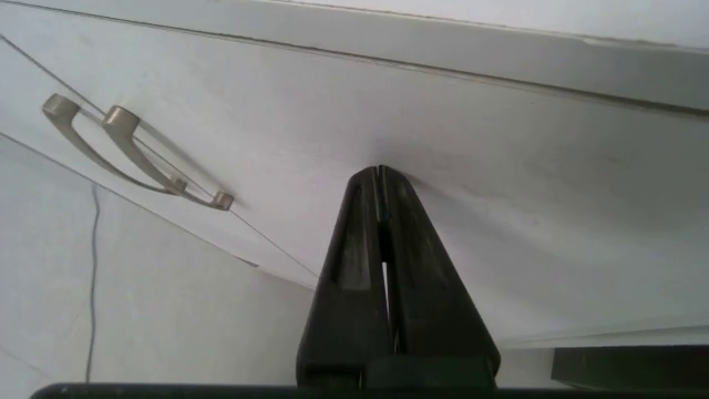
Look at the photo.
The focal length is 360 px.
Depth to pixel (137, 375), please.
95.0cm.
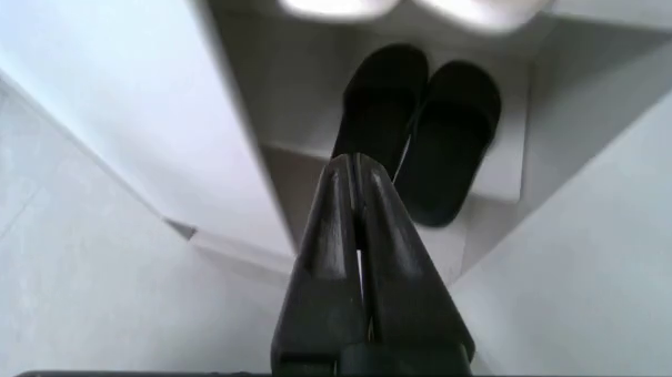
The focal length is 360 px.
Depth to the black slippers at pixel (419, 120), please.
43.4cm.
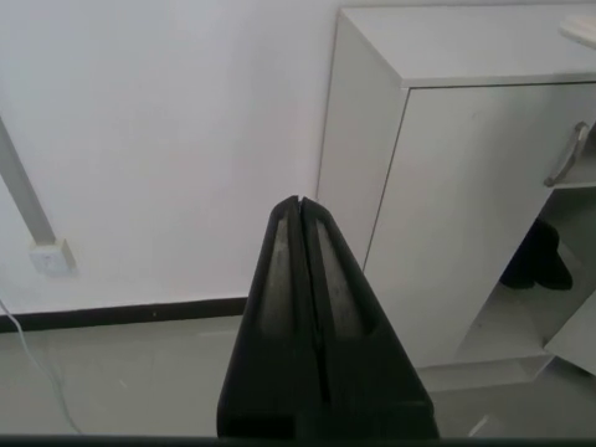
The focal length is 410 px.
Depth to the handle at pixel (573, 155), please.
53.7cm.
